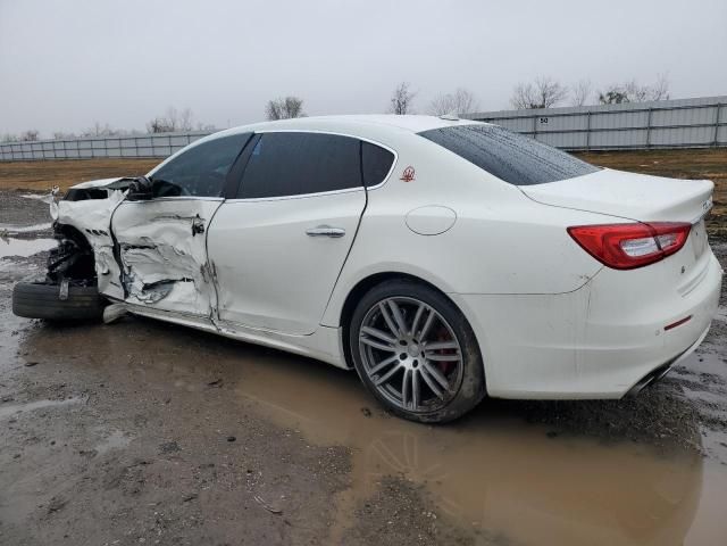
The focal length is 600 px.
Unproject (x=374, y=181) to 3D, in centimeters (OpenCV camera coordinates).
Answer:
(6, -50, 327)

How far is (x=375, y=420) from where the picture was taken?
330 centimetres

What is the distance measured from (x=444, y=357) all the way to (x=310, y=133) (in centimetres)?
164

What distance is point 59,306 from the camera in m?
4.89

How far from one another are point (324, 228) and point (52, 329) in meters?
3.10

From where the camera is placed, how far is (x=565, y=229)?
2.59 m

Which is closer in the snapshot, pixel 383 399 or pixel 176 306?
pixel 383 399

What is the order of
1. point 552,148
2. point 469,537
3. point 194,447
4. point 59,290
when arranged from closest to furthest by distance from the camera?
point 469,537 < point 194,447 < point 552,148 < point 59,290

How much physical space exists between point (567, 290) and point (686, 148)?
29261 millimetres

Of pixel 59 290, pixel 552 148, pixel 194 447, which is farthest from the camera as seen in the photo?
pixel 59 290

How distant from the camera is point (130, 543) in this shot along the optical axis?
2359 millimetres

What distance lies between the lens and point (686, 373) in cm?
368

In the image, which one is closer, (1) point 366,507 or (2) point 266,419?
(1) point 366,507

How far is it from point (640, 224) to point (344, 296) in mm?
1514

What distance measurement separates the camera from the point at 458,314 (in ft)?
9.48

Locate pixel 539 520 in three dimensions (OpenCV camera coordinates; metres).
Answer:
(0.72, 1.01, 2.45)

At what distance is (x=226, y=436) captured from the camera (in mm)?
3184

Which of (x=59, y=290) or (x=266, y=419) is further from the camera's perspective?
(x=59, y=290)

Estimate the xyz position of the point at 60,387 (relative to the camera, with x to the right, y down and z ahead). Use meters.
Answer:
(-1.98, 0.75, 3.90)

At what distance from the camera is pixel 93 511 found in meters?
2.57

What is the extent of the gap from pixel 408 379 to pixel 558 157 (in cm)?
164

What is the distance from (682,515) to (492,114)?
103 ft

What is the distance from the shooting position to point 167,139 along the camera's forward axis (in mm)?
46344
